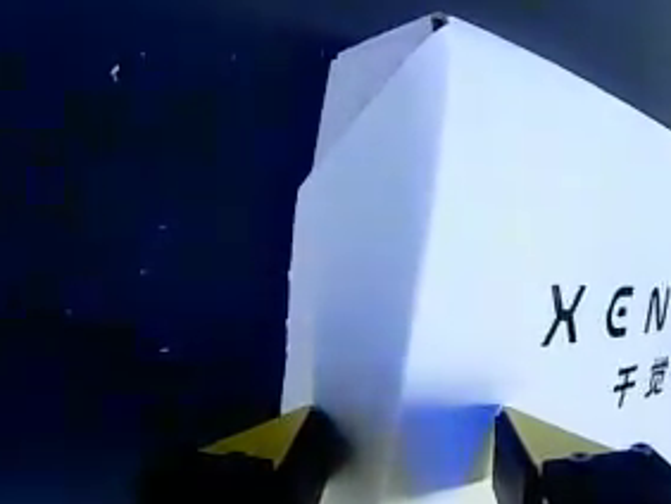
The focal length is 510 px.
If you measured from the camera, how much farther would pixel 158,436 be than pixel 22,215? Something like 0.021 meters.
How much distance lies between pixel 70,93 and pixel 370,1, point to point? About 0.081 meters apart.
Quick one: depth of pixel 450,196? That's 0.094 meters.
